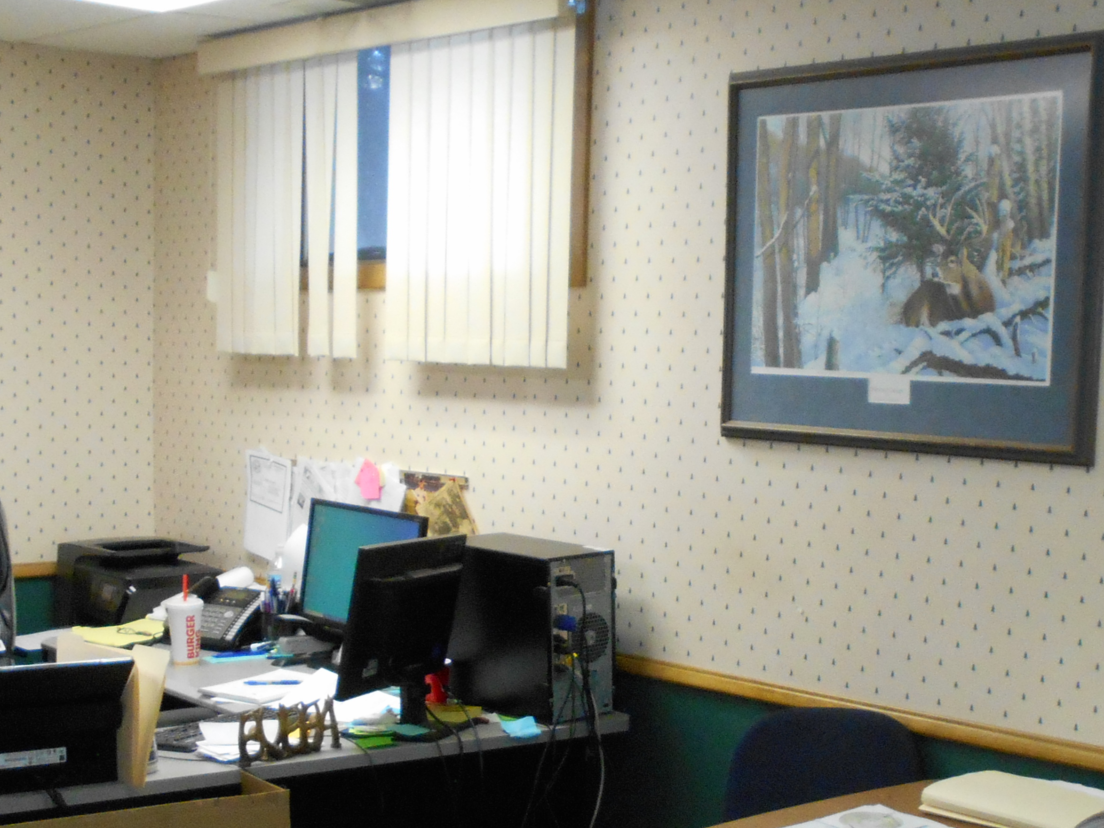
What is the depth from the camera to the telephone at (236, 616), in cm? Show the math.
Edges: (199, 618), (257, 618)
True span across the view ≈ 15.4 cm
Span in pixels = 257 - 199 = 58 px
Focal length ≈ 1820 px
Depth = focal length · true span / span in pixels = 1820 · 15.4 / 58 = 483.2 cm
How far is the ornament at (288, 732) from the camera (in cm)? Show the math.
Edges: (237, 738), (336, 725)
True span across the view ≈ 18.5 cm
Span in pixels = √((336 - 237)² + (738 - 725)²) = 100 px
Depth = focal length · true span / span in pixels = 1820 · 18.5 / 100 = 336.7 cm
